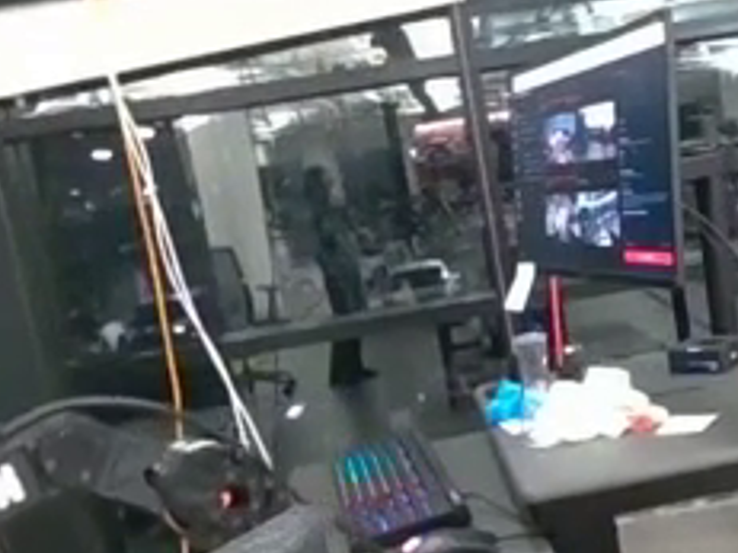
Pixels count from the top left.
<question>How far back from the lens is the spot at pixel (573, 1)? [cm]</question>
<answer>349 cm.</answer>
<question>what's the gap in depth from the spot at pixel (630, 244) to the spot at pixel (17, 337)
[cm]</question>
<answer>200 cm.</answer>
<question>Order the spot at pixel (506, 276) and the spot at pixel (151, 474) by distance to the camera: which is closest?</question>
<answer>The spot at pixel (151, 474).</answer>
<question>What's the distance from my viewpoint to the spot at pixel (292, 362)? [cm]</question>
<answer>366 cm.</answer>
